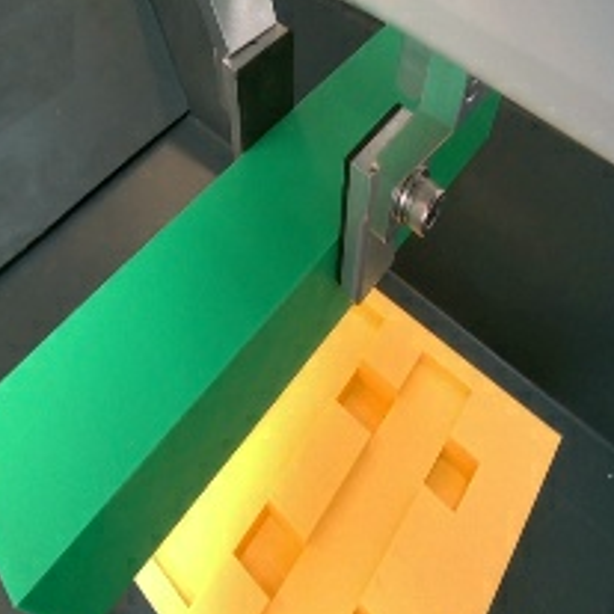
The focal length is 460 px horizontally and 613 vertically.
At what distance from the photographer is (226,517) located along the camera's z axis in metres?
0.294

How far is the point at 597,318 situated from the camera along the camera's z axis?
1.076ft

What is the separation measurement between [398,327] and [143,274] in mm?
250

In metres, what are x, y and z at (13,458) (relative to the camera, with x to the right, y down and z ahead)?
(-0.070, 0.027, 0.105)

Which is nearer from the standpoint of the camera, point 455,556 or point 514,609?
point 455,556

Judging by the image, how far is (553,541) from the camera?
334mm

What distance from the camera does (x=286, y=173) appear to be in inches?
5.86

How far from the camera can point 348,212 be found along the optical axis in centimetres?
12.9

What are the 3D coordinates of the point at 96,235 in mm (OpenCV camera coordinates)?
(-217, -55, 466)

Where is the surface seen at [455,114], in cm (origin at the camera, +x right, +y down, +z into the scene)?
(3.6, -3.6, 11.6)

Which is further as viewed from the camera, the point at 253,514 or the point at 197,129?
the point at 197,129

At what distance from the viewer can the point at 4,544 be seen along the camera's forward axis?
0.097 metres

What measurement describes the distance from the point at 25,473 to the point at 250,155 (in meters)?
0.095

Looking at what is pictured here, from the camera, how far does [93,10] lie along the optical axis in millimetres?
497

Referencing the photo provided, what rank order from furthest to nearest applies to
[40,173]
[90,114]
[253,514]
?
[90,114], [40,173], [253,514]

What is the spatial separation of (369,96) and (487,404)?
0.706 feet

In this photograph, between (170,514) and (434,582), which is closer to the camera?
(170,514)

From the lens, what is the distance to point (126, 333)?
12.1cm

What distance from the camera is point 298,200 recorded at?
0.472 ft

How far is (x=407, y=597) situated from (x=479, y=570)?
0.044m

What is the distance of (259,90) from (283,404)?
0.216 meters

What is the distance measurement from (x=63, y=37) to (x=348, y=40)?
0.308 meters

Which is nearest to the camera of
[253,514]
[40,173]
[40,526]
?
[40,526]
